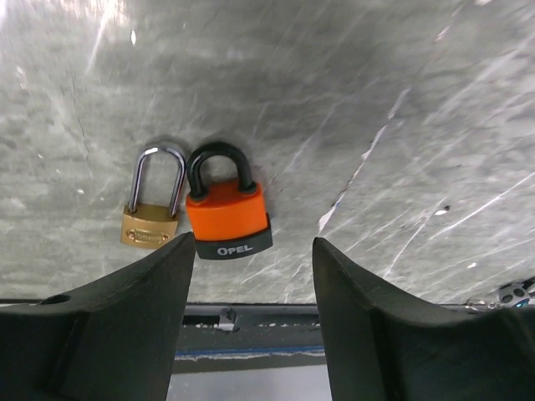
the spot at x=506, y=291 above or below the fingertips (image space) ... below
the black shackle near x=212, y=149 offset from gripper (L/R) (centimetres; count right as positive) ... -2
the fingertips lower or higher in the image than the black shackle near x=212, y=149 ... lower
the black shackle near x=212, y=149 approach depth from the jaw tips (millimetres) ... 40
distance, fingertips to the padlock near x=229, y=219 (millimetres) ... 33
